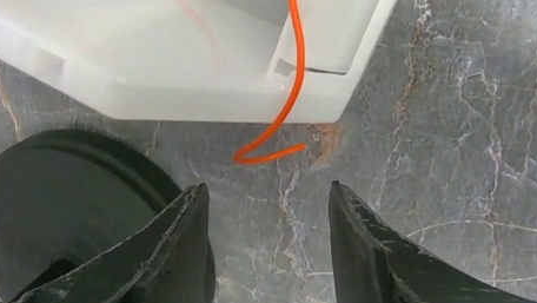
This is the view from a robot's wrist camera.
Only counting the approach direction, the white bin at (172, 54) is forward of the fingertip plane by 7 mm.
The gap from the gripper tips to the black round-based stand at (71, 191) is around 92 mm.
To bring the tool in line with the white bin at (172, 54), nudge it left.
